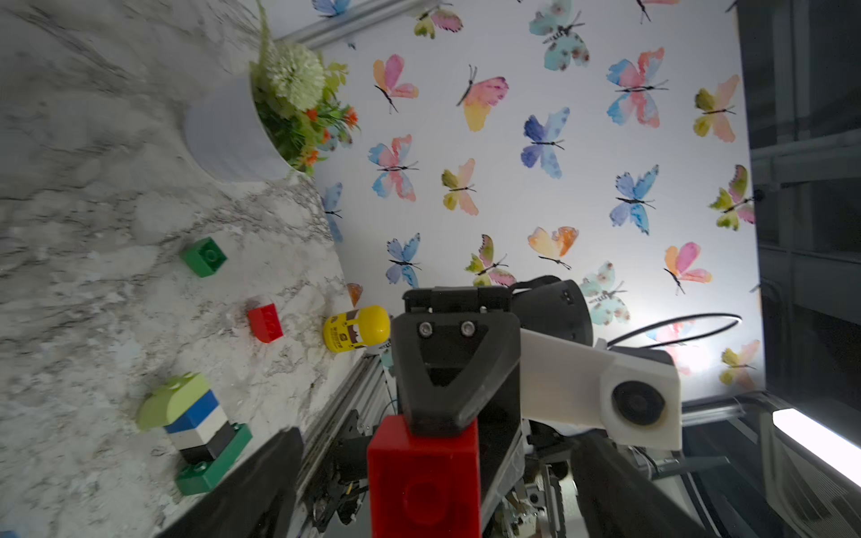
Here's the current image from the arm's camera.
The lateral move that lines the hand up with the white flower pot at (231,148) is 9.9 in to the left.
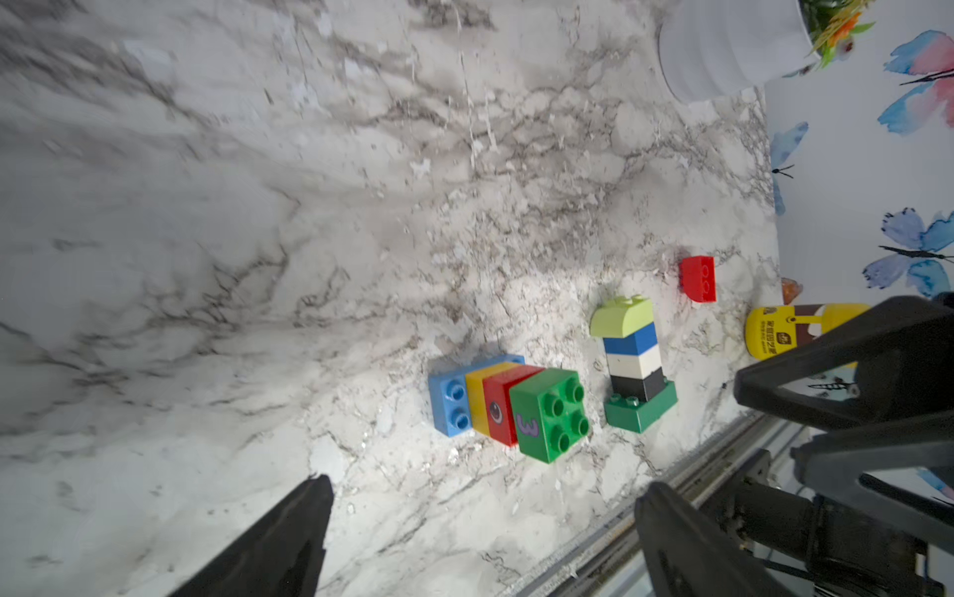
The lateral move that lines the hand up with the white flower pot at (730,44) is 9.3 in to the right.
